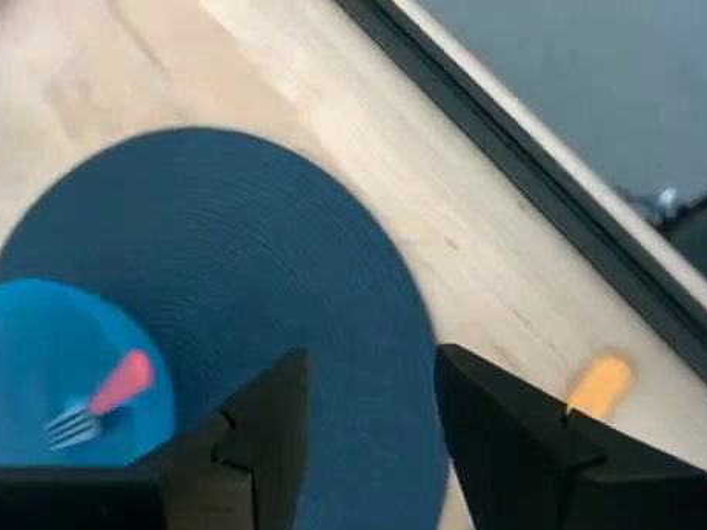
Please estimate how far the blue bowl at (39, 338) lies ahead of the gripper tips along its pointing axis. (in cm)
19.6 cm or so.
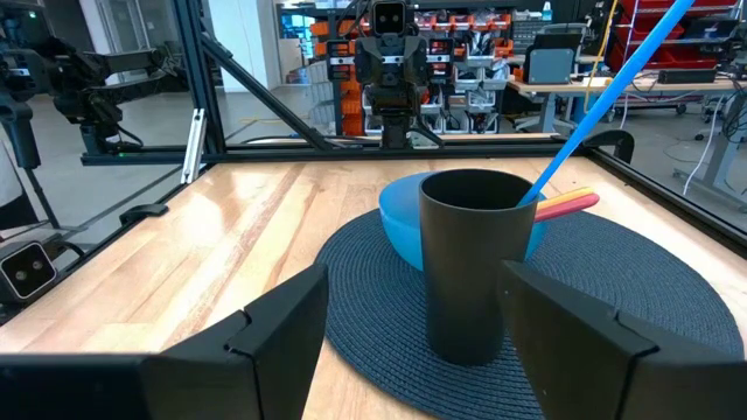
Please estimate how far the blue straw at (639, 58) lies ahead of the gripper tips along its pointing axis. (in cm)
11.7 cm or so.
